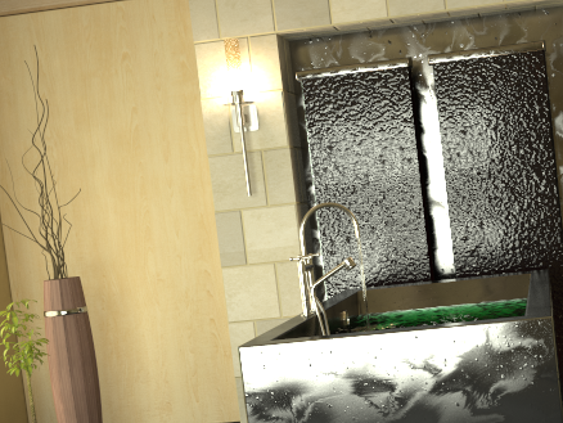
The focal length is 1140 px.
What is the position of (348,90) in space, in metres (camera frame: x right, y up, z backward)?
(0.37, 0.65, -6.22)

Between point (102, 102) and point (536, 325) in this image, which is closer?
point (536, 325)

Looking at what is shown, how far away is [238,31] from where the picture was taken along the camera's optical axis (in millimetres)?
6332

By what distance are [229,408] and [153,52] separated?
211cm

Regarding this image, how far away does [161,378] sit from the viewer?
682 cm

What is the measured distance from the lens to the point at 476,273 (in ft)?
20.0

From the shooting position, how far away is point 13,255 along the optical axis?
7.01m

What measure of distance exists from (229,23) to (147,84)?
729mm

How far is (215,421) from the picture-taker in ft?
22.2

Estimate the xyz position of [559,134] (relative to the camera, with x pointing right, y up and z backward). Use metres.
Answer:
(1.54, 0.43, -6.24)

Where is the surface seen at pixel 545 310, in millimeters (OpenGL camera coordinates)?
(908, -339, -3849)

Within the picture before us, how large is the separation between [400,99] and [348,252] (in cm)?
87

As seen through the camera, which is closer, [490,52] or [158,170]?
[490,52]

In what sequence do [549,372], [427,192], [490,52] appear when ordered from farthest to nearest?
[427,192] > [490,52] > [549,372]

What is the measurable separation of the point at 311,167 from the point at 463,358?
2691 mm

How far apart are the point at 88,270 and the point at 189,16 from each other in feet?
5.26

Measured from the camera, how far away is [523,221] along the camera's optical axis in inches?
237

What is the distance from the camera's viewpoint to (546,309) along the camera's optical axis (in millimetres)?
3882

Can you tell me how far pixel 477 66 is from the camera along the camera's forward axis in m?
6.06

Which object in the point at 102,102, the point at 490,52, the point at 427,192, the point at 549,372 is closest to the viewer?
the point at 549,372

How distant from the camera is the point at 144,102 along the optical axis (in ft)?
22.3

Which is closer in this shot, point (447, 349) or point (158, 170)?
point (447, 349)

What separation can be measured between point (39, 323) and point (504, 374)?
395 cm
